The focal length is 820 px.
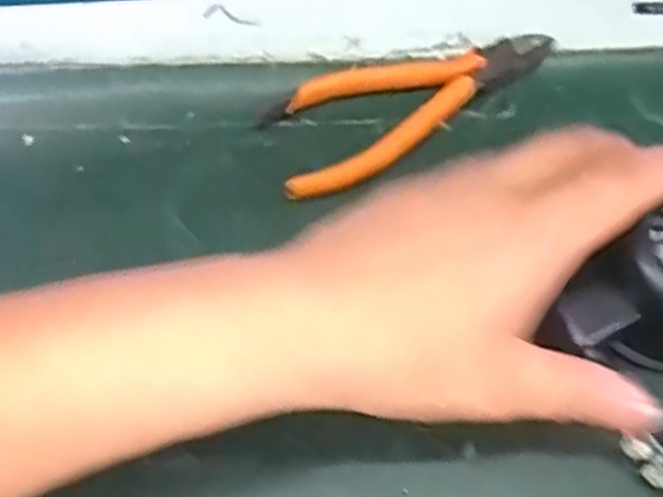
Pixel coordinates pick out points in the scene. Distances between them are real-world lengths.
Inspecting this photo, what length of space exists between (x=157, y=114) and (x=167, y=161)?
0.022 m

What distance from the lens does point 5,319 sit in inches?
8.32

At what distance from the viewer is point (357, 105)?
1.156 ft

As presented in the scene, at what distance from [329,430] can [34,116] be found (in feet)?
0.614

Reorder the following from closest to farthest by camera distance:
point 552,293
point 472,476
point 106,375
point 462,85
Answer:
point 106,375
point 552,293
point 472,476
point 462,85

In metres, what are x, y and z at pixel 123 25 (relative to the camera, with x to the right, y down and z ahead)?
(-0.095, -0.101, 0.378)

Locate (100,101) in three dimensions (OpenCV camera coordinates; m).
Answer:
(-0.099, -0.063, 0.356)

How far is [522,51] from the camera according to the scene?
13.83 inches

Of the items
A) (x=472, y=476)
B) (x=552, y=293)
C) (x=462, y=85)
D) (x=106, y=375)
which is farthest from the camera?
(x=462, y=85)

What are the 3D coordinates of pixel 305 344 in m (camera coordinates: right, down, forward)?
(-0.007, 0.025, 0.211)

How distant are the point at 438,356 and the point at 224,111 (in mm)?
183

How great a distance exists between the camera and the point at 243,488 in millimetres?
284

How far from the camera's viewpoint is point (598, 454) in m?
0.282

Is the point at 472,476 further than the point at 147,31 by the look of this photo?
No

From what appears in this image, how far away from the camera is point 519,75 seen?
0.348 meters

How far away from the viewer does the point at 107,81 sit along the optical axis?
354 millimetres

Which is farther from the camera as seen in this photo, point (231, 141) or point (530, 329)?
point (231, 141)

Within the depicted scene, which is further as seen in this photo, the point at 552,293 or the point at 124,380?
the point at 552,293

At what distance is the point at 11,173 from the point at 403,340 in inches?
8.38

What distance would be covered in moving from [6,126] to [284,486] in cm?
19.4

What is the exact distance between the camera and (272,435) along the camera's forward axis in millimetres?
289

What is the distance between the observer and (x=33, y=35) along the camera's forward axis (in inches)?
15.05

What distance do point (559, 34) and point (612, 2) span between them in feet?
0.104
